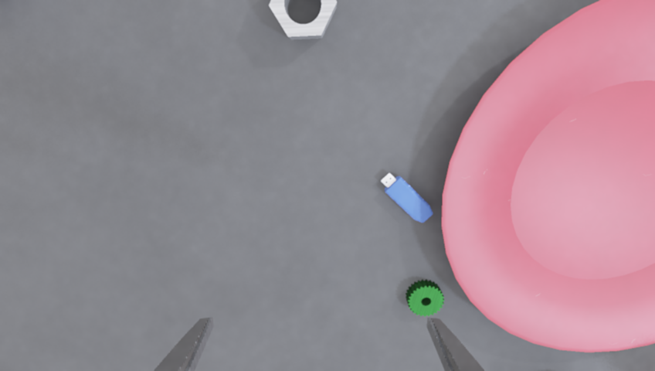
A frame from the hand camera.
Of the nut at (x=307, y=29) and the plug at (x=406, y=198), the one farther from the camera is the plug.
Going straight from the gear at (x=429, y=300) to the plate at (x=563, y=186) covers 12.2 centimeters.
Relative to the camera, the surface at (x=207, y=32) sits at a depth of 20.3 centimeters.
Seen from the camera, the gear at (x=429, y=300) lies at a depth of 25.4 centimeters.
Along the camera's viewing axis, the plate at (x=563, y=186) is 22.7 centimeters out.
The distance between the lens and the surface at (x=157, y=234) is 24.6 centimeters.
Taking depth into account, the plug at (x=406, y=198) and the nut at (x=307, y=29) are 12.2 centimeters apart.
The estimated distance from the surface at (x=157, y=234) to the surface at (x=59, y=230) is 7.1 centimeters.
